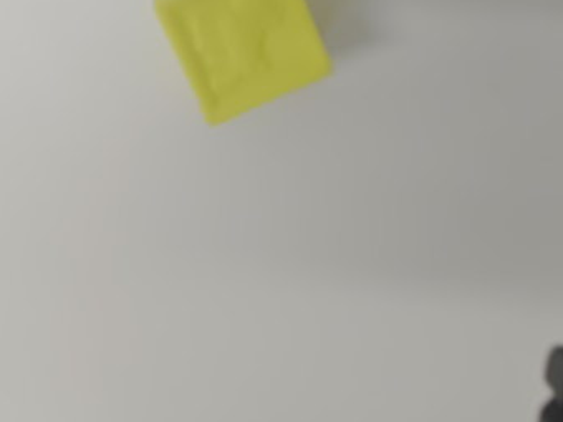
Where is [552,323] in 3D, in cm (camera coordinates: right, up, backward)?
(12.9, -5.3, -42.0)

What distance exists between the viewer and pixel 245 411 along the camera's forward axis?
42.9 centimetres

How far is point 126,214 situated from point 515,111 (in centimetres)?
18.3

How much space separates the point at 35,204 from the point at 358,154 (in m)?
0.151

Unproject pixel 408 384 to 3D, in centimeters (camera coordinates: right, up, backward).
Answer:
(6.2, -8.5, -42.8)

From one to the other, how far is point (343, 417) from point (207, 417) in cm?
6.8

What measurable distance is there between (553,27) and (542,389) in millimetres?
178

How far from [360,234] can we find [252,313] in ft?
0.213

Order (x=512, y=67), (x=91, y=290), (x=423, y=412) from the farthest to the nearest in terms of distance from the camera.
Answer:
(x=423, y=412)
(x=91, y=290)
(x=512, y=67)

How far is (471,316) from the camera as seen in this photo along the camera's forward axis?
0.416 meters

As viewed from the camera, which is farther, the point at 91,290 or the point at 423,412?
the point at 423,412

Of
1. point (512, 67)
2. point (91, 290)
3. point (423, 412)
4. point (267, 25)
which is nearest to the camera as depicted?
point (267, 25)

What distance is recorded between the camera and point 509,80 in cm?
37.7

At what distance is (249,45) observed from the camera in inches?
12.37

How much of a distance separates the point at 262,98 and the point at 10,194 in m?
0.138

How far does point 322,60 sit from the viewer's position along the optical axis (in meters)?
0.314

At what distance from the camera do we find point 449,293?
16.21 inches

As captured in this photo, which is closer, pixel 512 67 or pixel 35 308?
pixel 512 67

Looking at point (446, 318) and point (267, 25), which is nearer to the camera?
point (267, 25)

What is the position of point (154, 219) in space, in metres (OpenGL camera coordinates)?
(-0.059, -0.004, -0.390)

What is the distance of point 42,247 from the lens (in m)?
0.392

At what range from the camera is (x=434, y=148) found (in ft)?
1.266

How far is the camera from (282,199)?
15.38 inches
